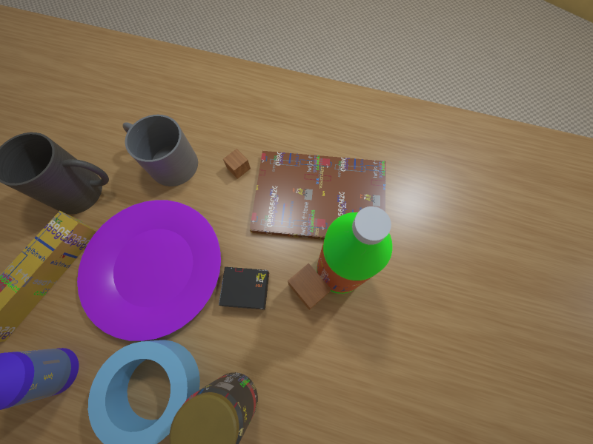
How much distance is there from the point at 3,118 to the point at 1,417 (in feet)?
1.613

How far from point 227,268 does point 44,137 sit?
30.6cm

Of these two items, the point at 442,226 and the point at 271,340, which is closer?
the point at 271,340

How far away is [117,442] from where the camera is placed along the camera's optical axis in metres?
0.338

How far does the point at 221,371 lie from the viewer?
0.405m

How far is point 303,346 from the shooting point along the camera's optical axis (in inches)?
16.30

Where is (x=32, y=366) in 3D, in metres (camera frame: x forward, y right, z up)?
(0.340, -0.298, -0.163)

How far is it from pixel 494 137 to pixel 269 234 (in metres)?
0.424

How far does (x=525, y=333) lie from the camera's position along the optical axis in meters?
0.418

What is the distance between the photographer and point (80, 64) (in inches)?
23.08

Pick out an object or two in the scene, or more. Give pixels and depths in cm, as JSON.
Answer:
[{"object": "block", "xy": [308, 286], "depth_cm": 39.9}, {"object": "cube", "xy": [236, 163], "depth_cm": 47.8}, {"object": "mug", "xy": [157, 144], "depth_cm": 50.3}, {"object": "jar", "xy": [216, 412], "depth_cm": 27.0}]

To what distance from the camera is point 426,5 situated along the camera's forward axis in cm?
189.1

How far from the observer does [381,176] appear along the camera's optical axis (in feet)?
1.591

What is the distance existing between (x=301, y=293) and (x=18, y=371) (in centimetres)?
32.1

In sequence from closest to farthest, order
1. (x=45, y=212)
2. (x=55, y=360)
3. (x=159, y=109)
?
(x=55, y=360) → (x=45, y=212) → (x=159, y=109)

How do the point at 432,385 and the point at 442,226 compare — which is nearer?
the point at 432,385

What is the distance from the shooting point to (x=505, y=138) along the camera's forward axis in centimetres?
52.3

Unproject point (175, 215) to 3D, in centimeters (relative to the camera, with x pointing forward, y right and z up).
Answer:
(46.7, -18.8, 1.0)
